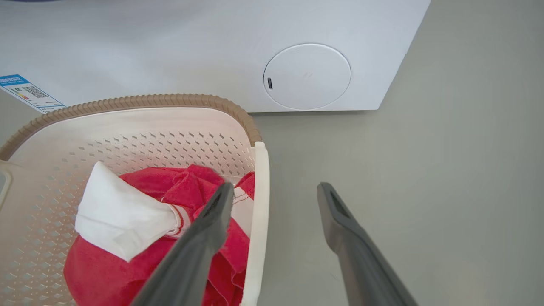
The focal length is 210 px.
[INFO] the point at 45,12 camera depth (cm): 22
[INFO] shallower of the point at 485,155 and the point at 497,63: point at 485,155
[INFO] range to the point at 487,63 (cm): 39
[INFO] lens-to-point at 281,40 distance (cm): 26
